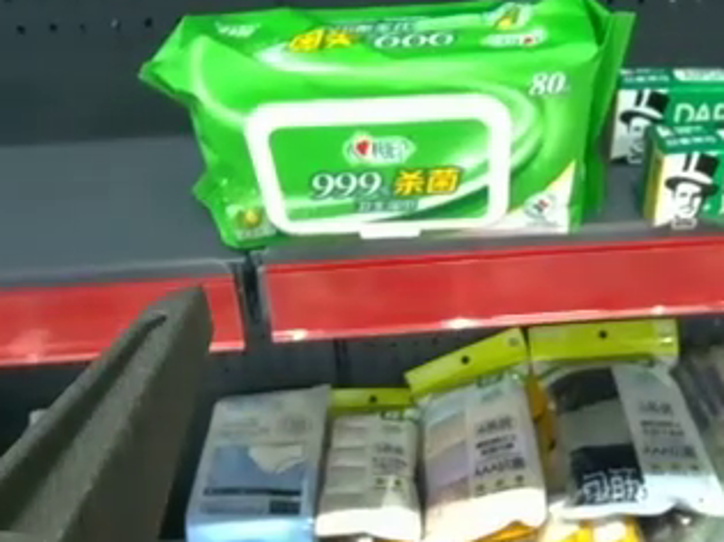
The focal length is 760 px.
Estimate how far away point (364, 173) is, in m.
0.34
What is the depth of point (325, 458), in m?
0.77
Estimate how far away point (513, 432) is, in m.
0.74
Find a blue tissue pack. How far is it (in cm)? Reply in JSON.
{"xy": [253, 494], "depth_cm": 72.6}
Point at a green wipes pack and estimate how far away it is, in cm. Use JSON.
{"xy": [398, 120], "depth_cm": 32.4}
